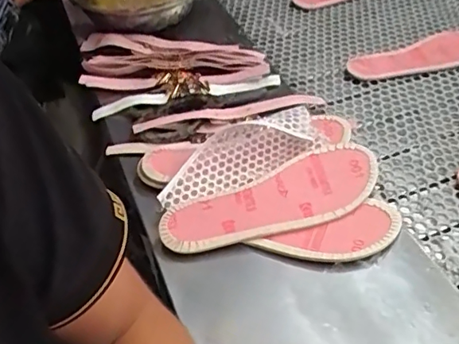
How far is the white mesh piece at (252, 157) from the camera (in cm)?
58.4
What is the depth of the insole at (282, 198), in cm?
55.1
